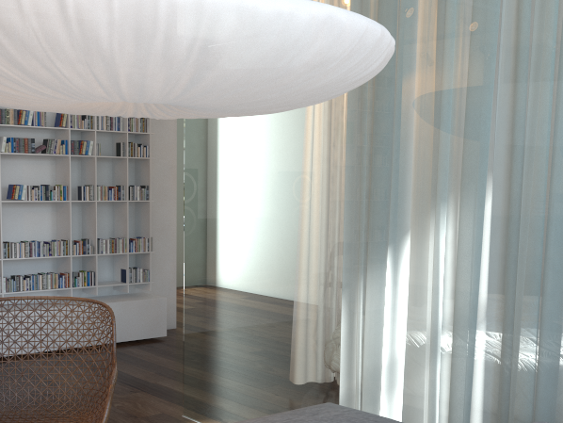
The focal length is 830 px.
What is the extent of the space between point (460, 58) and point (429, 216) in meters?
0.56

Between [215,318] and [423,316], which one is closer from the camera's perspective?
[423,316]

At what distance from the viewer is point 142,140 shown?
21.4 feet

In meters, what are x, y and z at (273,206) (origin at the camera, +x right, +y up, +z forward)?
(-0.04, 0.02, 3.75)

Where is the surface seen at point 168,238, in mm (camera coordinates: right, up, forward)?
(-927, -227, 6860)

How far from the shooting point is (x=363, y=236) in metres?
3.32

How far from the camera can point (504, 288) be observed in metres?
2.82

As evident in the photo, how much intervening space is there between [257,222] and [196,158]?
0.58m

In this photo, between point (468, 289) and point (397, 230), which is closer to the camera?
point (468, 289)

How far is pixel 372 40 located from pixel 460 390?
1.44 m

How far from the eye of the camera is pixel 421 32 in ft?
10.2

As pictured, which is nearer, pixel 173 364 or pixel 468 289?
pixel 468 289

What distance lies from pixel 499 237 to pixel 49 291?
4.20m

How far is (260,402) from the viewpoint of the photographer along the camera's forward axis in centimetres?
384

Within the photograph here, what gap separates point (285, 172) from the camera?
3684 mm

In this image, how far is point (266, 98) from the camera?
2.18 metres

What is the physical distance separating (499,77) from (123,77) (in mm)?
1439

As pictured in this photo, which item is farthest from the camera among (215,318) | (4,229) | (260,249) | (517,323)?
(4,229)

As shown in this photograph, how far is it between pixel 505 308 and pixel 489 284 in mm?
103

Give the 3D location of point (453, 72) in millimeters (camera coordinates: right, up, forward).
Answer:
(605, 487, 2987)

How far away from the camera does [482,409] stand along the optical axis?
9.47 feet

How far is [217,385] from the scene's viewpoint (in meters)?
4.10

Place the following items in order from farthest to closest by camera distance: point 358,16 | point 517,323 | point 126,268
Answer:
1. point 126,268
2. point 517,323
3. point 358,16
